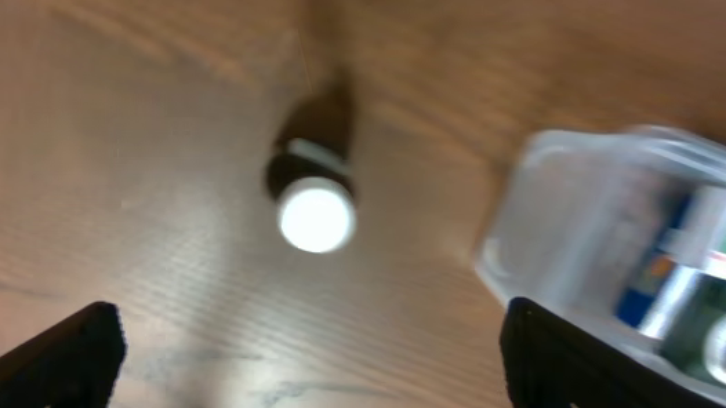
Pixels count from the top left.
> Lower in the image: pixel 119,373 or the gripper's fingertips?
Pixel 119,373.
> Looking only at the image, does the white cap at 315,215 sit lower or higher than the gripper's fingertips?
Higher.
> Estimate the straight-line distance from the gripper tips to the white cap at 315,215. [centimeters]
Roughly 9.9 cm.
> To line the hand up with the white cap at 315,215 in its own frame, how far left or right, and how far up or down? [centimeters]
Right 0.7 cm / down 3.2 cm.
